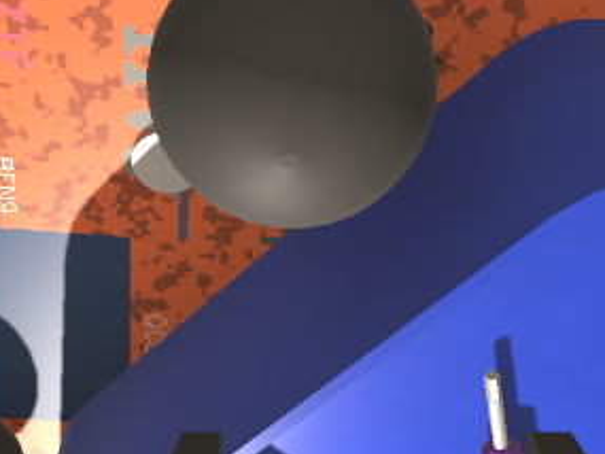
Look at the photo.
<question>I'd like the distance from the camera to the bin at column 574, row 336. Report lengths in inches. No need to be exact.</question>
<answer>roughly 13 inches</answer>
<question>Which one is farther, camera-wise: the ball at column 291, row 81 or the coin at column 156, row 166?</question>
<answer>the coin</answer>
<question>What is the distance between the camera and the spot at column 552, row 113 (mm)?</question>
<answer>roughly 248 millimetres</answer>
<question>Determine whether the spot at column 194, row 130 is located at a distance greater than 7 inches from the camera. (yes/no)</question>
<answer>yes</answer>
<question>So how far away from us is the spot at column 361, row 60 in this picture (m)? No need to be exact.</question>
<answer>roughly 0.22 metres</answer>
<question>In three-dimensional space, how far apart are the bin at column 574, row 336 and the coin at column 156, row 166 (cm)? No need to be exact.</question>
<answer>roughly 14 centimetres</answer>
